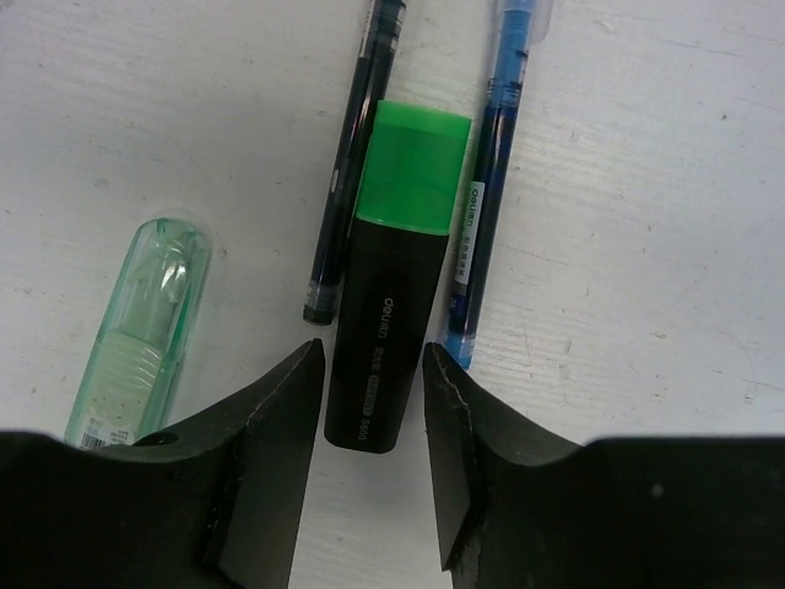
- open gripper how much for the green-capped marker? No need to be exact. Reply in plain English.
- Somewhere near 26 millimeters.
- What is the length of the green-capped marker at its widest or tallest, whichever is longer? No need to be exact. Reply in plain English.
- Around 103 millimeters, longest side.
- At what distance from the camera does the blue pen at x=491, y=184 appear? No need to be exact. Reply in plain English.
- 136 millimeters.
